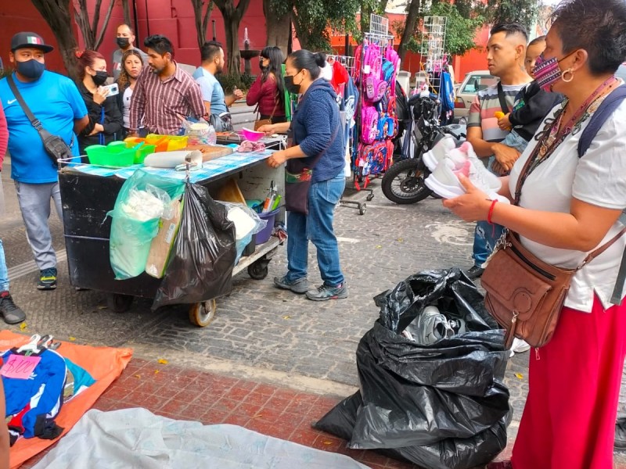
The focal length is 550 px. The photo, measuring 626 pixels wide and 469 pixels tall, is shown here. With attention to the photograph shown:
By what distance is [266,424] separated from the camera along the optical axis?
2.94m

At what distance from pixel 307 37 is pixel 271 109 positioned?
9.74 m

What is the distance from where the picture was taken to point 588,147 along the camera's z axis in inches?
66.9

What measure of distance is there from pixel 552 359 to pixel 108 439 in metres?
2.10

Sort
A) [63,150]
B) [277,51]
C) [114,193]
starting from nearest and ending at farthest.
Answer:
[114,193] → [63,150] → [277,51]

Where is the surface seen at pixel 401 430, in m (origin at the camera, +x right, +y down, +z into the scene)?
(0.39, 0.87, 2.42)

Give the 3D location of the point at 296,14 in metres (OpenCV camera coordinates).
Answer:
(-0.50, -6.51, 16.20)

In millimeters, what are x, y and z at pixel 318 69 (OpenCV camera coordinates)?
(39, -1280, 4238)

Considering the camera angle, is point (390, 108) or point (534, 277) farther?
point (390, 108)

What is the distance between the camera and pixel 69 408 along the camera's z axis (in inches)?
120

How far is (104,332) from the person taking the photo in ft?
13.0

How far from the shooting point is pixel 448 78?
9.42 m

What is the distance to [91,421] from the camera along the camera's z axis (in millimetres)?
2861

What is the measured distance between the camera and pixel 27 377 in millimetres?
2881

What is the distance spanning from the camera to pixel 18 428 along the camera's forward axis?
2.76m

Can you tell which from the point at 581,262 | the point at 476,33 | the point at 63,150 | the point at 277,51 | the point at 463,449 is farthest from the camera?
the point at 476,33

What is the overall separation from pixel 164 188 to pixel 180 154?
0.42 metres

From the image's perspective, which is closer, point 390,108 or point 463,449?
point 463,449

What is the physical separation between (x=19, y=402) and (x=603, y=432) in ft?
8.85

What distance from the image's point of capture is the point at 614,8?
1.69 m

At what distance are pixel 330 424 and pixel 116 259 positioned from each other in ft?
5.81

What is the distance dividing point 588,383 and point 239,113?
13742 mm

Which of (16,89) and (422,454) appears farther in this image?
(16,89)
